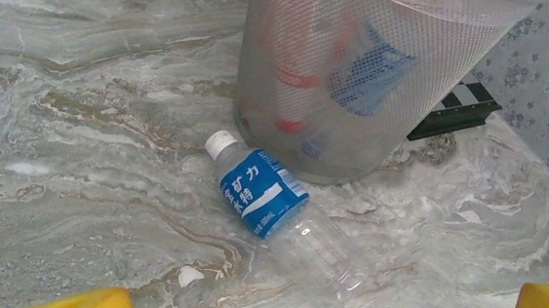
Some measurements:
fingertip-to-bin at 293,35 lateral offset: left by 2.3 centimeters
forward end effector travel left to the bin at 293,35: 24.9 centimeters
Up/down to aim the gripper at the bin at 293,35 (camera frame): up
